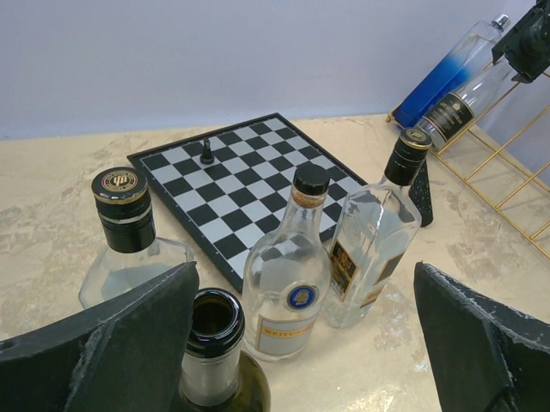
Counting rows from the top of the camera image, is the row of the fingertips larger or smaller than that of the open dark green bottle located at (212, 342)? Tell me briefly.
The row number is smaller for the fingertips.
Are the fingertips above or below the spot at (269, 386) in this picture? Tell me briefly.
The fingertips appear above the spot at (269, 386) in the picture.
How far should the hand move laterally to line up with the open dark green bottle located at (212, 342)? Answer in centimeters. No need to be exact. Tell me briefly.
Looks like 4 cm to the left.
